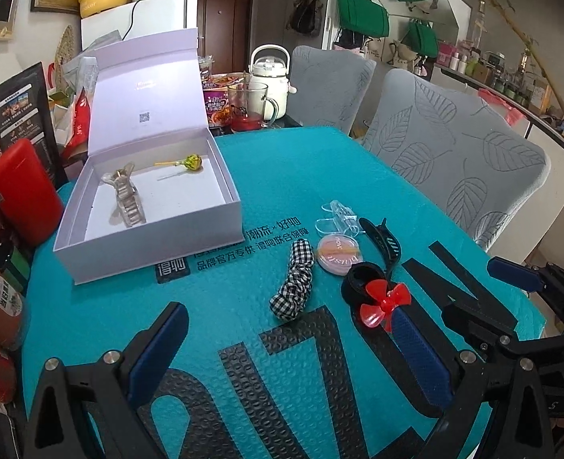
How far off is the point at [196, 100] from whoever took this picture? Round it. 38 cm
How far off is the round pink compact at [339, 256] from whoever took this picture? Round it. 26 cm
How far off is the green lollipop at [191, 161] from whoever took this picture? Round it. 36 cm
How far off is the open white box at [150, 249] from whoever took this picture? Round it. 23 cm
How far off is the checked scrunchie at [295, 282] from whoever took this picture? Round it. 21 cm
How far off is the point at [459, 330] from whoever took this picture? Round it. 11 cm
